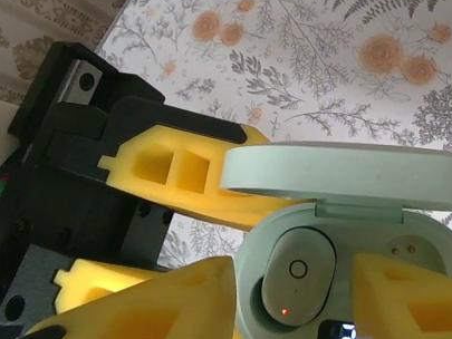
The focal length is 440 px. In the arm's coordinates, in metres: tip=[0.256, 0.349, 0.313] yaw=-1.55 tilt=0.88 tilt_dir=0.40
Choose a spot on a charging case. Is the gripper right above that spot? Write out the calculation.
Charging case: at (365, 190)
Spot straight below the gripper: (305, 274)
Error right in the picture: about 0.019 m
Error up in the picture: about 0.015 m
Picture right, in the arm's axes = (cos(yaw), sin(yaw)) = (cos(-1.55), sin(-1.55)) = (0.021, -1.000)
Picture up, in the arm's axes = (-sin(yaw), cos(yaw)) = (1.000, 0.021)
Move = error right * picture right + error up * picture up = 0.019 * (0.021, -1.000) + 0.015 * (1.000, 0.021) = (0.015, -0.019) m
Target = tip + move = (0.256, 0.349) + (0.015, -0.019) = (0.271, 0.330) m
Length of the move = sqrt(0.015^2 + (-0.019)^2) = 0.024 m
Lined up (within 0.02 m)? 0.024 >= 0.02, so no
